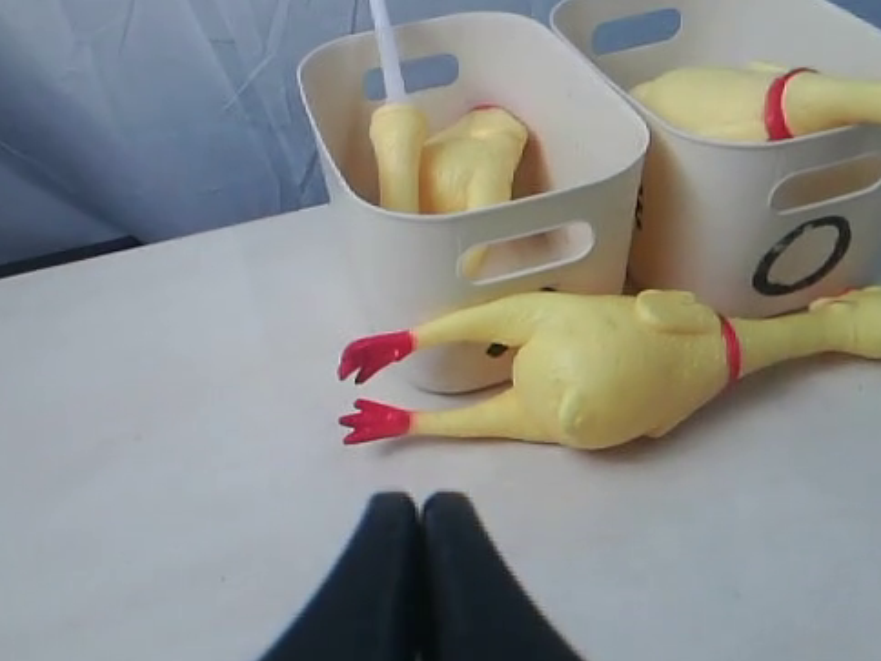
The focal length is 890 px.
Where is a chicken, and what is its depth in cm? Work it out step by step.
Position in the image: (610, 370)
Edges: (640, 294), (644, 436)
Size in pixels = √((644 - 640)² + (436 - 294)²) = 142 px
Real size ≈ 7.8 cm
Depth = focal length × real size / size in pixels = 890 × 7.8 / 142 = 48.9 cm
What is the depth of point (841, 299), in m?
0.551
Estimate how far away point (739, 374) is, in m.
0.512
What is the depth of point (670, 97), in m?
0.577
